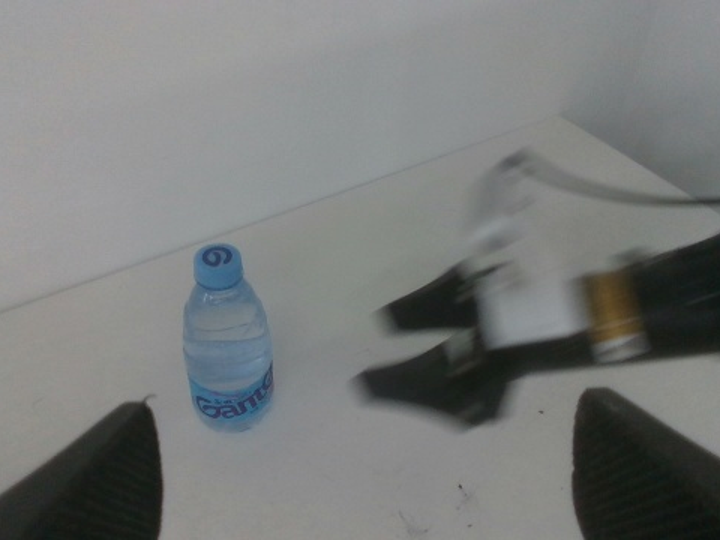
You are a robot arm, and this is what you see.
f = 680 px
Out of the point at (38, 320) and the point at (411, 206), which is closer in?
the point at (38, 320)

Out of the point at (663, 155) and the point at (138, 317), which is closer in?
the point at (138, 317)

Out of the point at (626, 249) and the point at (696, 107), which is closer in?
the point at (626, 249)

At what distance from the camera does the point at (380, 351) appear (cm)?
~60.8 cm

Estimate the real-world distance between the point at (696, 107) and the point at (380, 351). Use cm.
~60.1 cm

Roughly how far is the point at (663, 155) from the point at (138, 317) in the actual scene (cm)?
~76.2 cm

